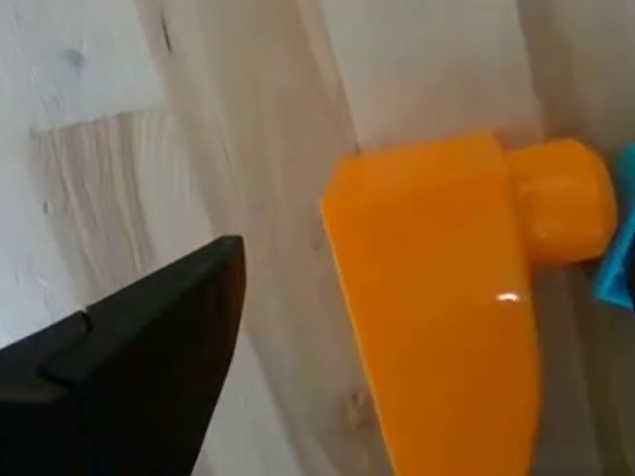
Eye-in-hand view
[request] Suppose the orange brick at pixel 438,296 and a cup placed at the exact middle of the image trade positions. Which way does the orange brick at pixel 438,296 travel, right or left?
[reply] Left.
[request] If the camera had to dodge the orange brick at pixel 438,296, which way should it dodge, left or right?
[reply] Left.
